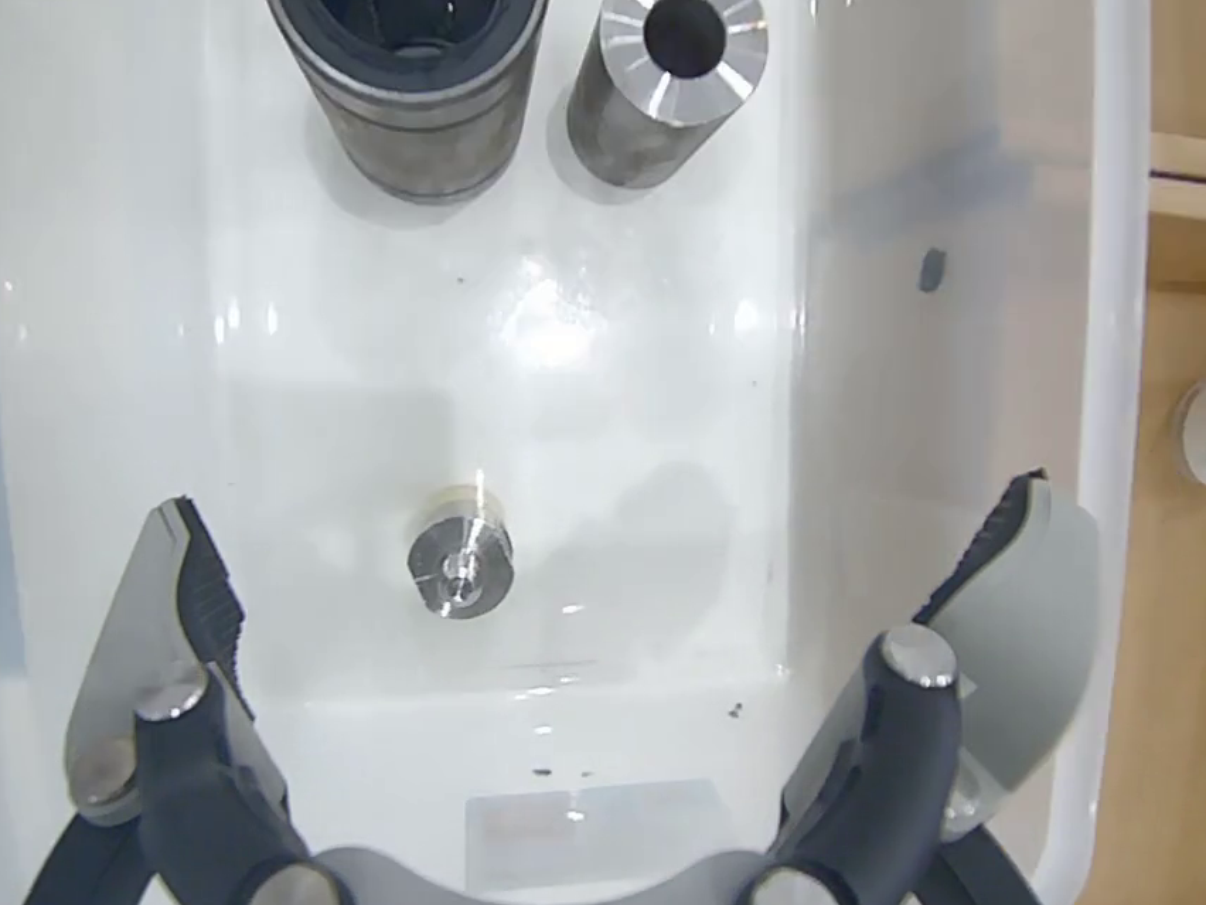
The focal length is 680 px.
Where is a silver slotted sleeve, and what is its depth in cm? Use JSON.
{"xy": [670, 68], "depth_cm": 15.6}
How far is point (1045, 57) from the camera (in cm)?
11.9
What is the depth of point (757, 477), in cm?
21.4
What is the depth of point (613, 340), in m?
0.202
